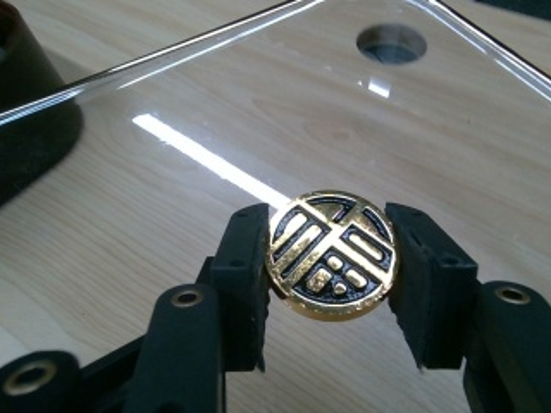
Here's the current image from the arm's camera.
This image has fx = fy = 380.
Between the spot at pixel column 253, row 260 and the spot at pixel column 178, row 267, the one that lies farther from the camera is the spot at pixel column 178, row 267.
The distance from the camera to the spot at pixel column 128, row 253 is 18.6 centimeters.
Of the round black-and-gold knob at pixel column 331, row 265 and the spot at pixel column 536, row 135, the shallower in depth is the round black-and-gold knob at pixel column 331, row 265.
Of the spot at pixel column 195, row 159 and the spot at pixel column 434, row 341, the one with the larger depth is the spot at pixel column 195, row 159.
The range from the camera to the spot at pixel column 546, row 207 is 18.4 centimeters.
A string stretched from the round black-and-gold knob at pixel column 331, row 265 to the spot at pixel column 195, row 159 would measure 14.8 centimeters.
